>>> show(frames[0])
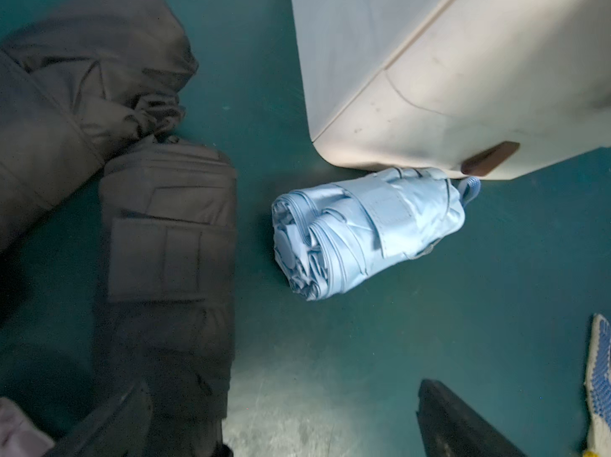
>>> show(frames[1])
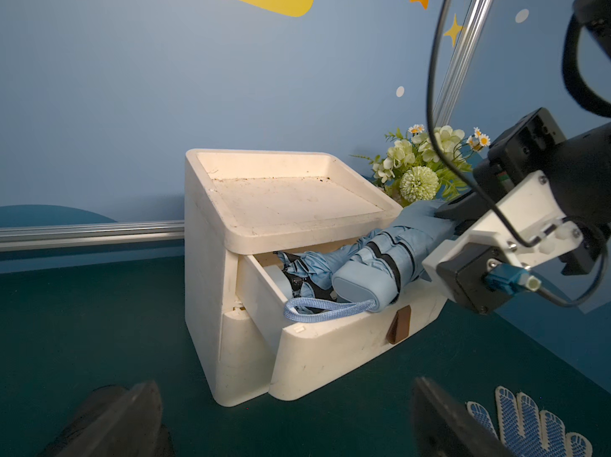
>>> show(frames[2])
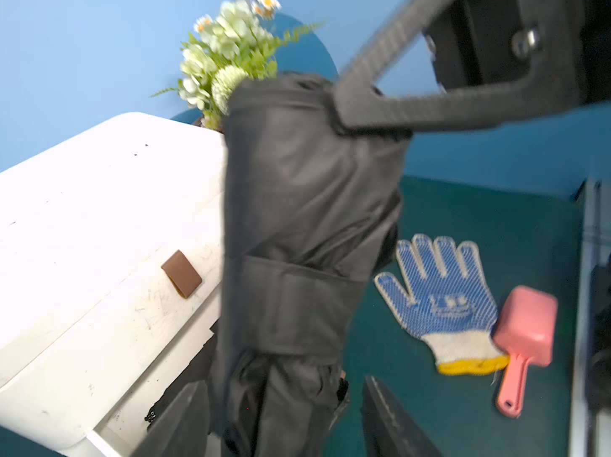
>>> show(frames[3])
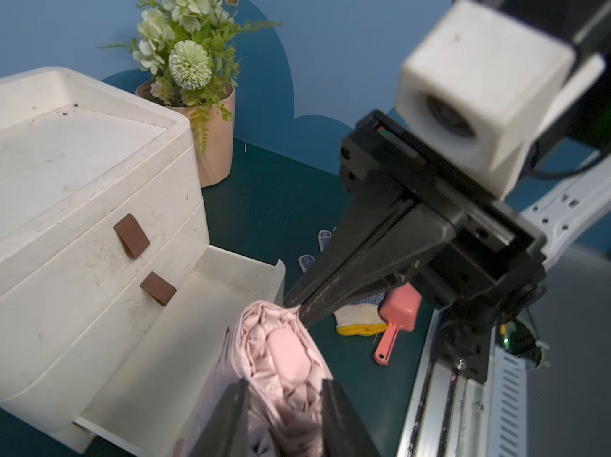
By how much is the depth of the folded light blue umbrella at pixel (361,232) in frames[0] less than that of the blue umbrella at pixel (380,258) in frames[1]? 86 millimeters
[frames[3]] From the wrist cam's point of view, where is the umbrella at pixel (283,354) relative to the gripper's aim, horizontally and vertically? Left by 0 millimeters, then up by 5 millimeters
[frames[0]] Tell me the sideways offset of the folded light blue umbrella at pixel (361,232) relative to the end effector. Right by 41 millimeters
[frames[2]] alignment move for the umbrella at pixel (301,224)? Right by 5 millimeters, then up by 45 millimeters
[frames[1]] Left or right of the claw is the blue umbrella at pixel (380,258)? Right
